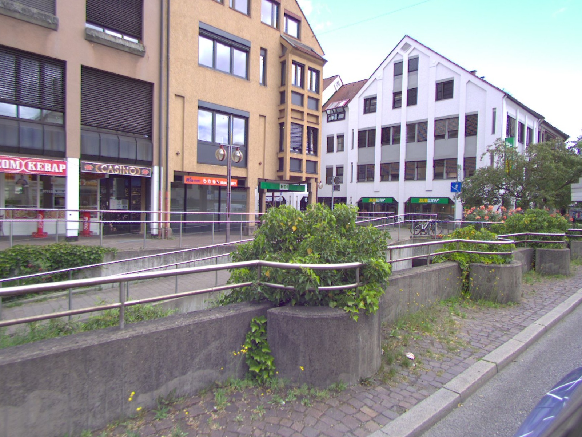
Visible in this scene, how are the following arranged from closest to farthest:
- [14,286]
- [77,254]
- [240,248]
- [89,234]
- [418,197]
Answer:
[240,248], [14,286], [77,254], [89,234], [418,197]

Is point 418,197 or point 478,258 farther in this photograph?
point 418,197

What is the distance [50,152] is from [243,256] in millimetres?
12029

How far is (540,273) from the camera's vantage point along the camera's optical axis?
871 centimetres

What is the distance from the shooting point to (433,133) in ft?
106

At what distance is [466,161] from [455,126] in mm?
3000

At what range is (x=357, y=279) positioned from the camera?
13.5 metres

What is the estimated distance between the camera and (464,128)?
3051cm

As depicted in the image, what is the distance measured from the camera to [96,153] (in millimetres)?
13398

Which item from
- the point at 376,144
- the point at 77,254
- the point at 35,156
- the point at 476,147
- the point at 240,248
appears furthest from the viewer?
the point at 376,144

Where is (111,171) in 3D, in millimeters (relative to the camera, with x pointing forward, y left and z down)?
(13850, 7105, -1794)

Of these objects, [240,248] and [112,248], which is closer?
[240,248]

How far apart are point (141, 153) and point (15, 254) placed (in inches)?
245

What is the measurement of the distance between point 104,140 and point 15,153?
295 cm

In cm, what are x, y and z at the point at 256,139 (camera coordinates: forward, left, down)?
(1888, 182, -401)

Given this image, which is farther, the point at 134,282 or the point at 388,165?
the point at 388,165

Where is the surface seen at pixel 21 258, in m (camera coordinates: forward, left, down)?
(9.91, 7.73, 1.10)

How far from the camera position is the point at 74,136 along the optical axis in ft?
42.1

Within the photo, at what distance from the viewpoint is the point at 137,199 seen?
1691 cm

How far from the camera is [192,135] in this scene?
16.2 m

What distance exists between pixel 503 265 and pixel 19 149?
46.8 feet

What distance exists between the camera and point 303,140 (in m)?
20.3

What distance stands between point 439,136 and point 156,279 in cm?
2802
